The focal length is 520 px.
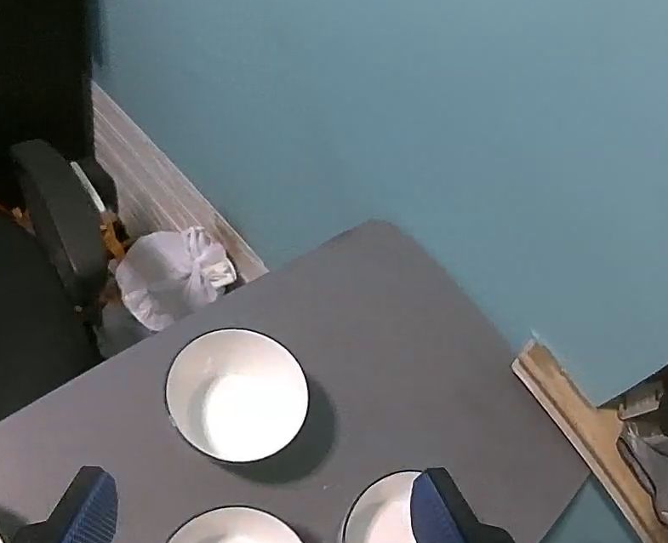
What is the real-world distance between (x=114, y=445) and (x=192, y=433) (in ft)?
0.216

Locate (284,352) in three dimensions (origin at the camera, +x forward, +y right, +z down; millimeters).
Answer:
(401, -38, 63)

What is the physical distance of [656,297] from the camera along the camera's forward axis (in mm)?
396

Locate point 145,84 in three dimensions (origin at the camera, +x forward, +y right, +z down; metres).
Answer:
(0.869, -0.330, -0.349)

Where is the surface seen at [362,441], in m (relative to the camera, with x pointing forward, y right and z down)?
(0.438, 0.027, 0.146)

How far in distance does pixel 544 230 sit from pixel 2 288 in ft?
2.250

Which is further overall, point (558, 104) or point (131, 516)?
point (558, 104)

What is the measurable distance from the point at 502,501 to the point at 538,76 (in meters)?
0.378

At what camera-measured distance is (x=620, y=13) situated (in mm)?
315

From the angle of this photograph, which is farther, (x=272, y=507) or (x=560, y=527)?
(x=560, y=527)

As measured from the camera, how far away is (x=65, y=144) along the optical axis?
1.090 metres

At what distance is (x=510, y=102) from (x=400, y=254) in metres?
0.214

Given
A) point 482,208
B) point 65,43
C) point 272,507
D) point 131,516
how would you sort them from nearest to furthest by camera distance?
1. point 131,516
2. point 272,507
3. point 482,208
4. point 65,43

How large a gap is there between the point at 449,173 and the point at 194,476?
370 mm

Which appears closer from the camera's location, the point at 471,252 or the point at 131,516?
the point at 131,516

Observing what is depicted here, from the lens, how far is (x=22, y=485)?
328mm

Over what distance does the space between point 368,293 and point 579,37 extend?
0.319 meters

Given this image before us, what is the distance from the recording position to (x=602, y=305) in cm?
44.4

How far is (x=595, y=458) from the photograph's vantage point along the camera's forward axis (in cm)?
47.3

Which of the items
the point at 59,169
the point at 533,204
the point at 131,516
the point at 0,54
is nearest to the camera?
the point at 131,516

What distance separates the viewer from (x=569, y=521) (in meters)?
0.579

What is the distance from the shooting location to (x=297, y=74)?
60.2 centimetres

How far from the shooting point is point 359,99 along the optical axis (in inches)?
21.88
